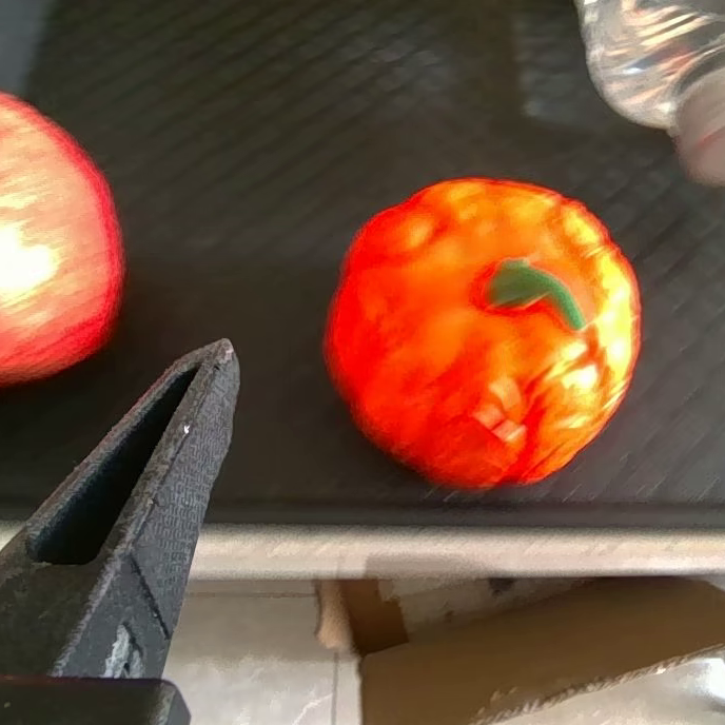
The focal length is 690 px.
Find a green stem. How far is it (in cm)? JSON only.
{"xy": [525, 286], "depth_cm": 15.4}
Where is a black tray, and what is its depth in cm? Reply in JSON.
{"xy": [268, 117], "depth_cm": 24.5}
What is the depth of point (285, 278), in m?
0.22
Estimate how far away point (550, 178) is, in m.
0.24
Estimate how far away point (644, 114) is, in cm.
24.2
